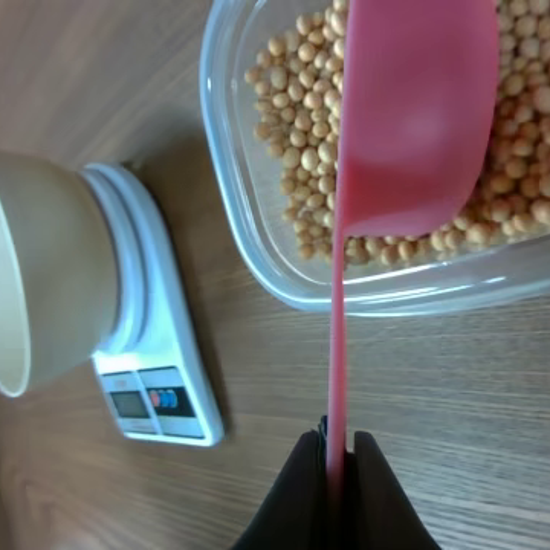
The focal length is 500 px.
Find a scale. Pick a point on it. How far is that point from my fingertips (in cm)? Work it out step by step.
Where the fingertips would meet: pixel (337, 456), depth ≈ 9.5 cm
Scale: pixel (152, 376), depth ≈ 36.4 cm
Forward = object depth − fingertip depth = 36.4 − 9.5 = 26.9 cm
Right of the fingertips ≈ -13.7 cm
Down from the fingertips ≈ 4.1 cm
Straight-line distance = √(forward² + right² + down²) = √(26.9² + (-13.7)² + 4.1²) = 30.5 cm
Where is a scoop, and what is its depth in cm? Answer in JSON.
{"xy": [410, 199], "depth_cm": 12.1}
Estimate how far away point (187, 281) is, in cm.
34.7
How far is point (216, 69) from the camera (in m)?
0.174
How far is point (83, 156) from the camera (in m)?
0.426
